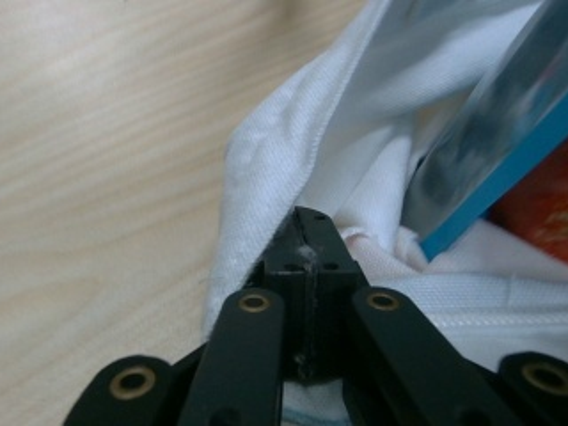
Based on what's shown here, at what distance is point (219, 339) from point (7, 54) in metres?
0.212

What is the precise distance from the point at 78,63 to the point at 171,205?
10.1 centimetres

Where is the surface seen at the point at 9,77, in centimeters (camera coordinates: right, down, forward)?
(-13.8, -6.8, 18.5)

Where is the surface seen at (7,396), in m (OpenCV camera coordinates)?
(-0.092, 0.061, 0.122)

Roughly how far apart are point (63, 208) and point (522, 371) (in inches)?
6.33

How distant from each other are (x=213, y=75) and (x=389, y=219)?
11.7 cm

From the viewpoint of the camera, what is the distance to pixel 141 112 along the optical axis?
179 millimetres

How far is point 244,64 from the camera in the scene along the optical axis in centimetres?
19.7

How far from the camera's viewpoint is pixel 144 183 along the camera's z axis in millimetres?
162

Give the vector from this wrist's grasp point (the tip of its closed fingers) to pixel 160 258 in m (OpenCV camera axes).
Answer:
(-0.051, 0.010, 0.034)

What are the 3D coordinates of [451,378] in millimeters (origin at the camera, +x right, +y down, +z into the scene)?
(24, 24, 57)

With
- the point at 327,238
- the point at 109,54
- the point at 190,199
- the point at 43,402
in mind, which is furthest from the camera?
the point at 109,54

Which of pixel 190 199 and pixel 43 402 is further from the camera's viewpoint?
pixel 190 199

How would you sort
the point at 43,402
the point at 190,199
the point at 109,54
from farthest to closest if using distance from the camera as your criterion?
the point at 109,54 → the point at 190,199 → the point at 43,402

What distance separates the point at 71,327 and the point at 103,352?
16 mm

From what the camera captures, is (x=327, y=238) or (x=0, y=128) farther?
(x=0, y=128)

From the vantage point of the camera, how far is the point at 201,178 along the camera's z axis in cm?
16.5

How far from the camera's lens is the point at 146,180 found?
0.163 metres

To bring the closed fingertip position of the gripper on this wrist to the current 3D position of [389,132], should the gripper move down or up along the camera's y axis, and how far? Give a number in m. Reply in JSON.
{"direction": "up", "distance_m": 0.042}

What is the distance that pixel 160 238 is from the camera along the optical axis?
0.496 ft

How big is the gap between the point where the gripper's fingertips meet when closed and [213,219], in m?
0.053

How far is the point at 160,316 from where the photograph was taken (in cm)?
13.7

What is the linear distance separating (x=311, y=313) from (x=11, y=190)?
0.145m

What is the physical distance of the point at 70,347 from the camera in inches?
5.13

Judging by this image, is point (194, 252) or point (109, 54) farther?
point (109, 54)

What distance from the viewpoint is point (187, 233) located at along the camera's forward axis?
15.3 centimetres

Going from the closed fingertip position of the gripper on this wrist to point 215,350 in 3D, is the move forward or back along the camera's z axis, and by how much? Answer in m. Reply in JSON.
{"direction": "back", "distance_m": 0.051}
